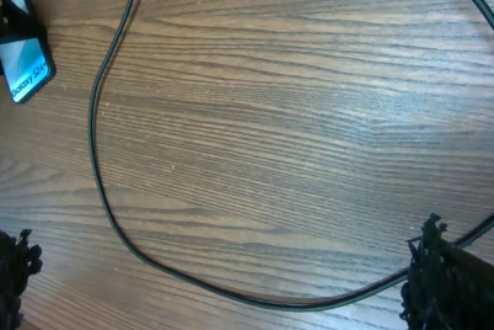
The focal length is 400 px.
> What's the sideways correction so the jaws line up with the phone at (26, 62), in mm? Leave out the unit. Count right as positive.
-219
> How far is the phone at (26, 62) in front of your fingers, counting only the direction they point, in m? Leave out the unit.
0.349
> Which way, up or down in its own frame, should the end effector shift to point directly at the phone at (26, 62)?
down
